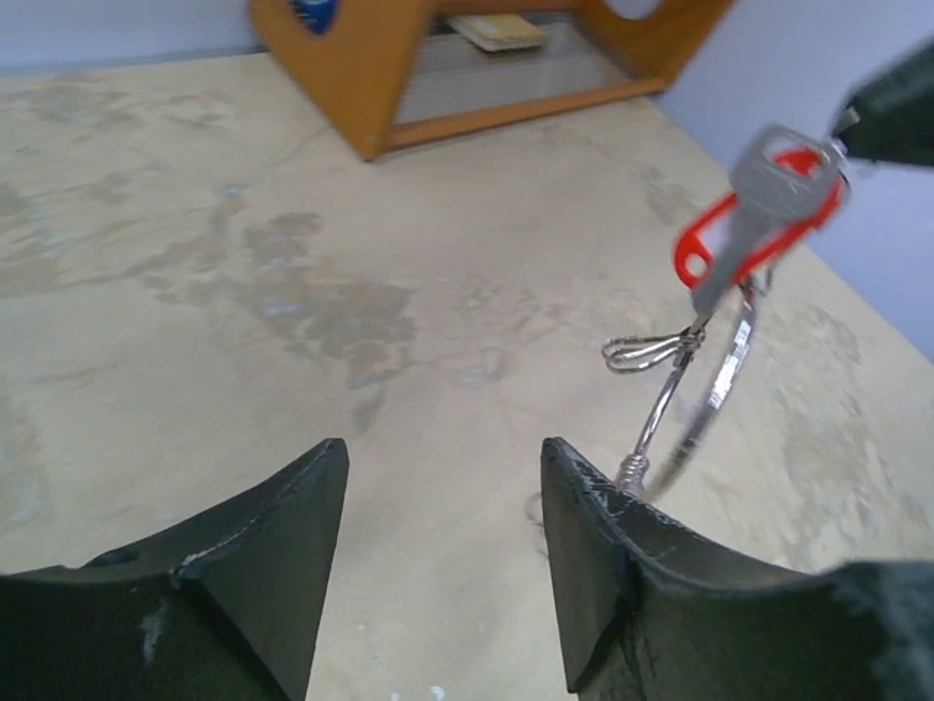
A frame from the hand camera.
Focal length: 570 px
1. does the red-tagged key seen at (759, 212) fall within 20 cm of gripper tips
yes
